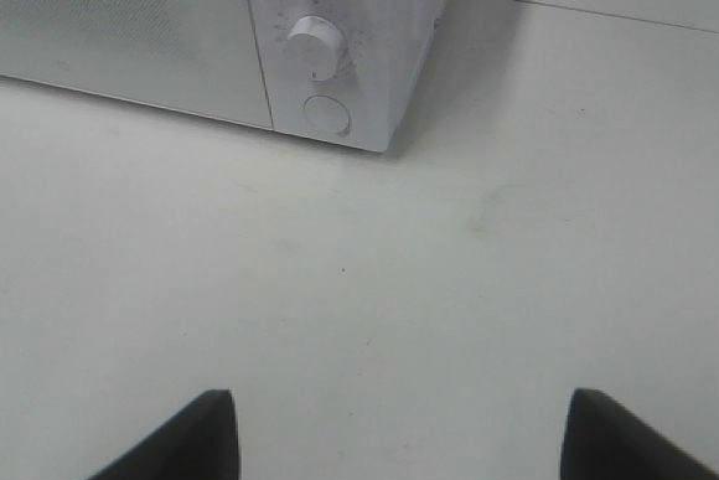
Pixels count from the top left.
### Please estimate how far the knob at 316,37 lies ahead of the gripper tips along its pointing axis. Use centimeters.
31.1

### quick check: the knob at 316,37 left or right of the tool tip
left

